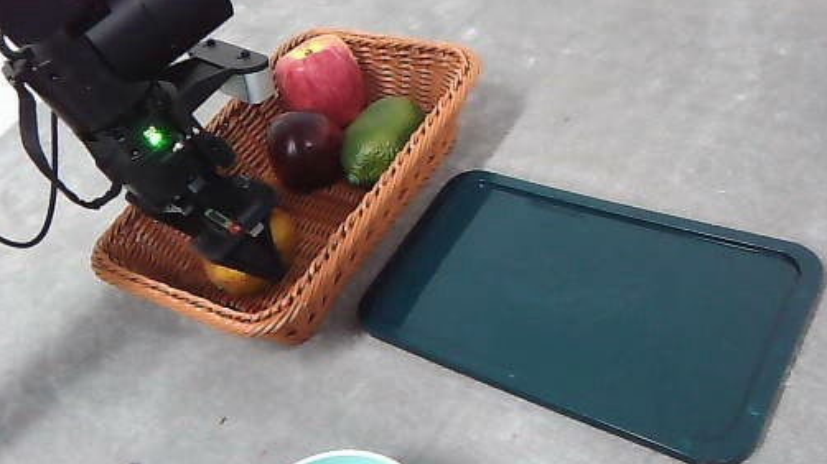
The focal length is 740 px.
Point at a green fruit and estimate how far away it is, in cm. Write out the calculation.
Pixel: (379, 135)
Endpoints: (346, 176), (405, 97)
Span in pixels = √((405 - 346)² + (176 - 97)²) = 99 px
Actual span ≈ 7.5 cm
Depth = focal length · actual span / span in pixels = 740 · 7.5 / 99 = 56.1 cm
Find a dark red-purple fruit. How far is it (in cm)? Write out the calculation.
Pixel: (305, 147)
Endpoints: (303, 111), (303, 191)
Span in pixels = 191 - 111 = 80 px
Actual span ≈ 6.1 cm
Depth = focal length · actual span / span in pixels = 740 · 6.1 / 80 = 56.4 cm
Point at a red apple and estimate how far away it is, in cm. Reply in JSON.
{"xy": [318, 78], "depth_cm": 58.2}
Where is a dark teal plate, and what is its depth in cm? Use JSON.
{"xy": [590, 313], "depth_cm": 47.1}
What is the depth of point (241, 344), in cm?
53.3
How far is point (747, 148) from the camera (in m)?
0.526
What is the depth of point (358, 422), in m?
0.470
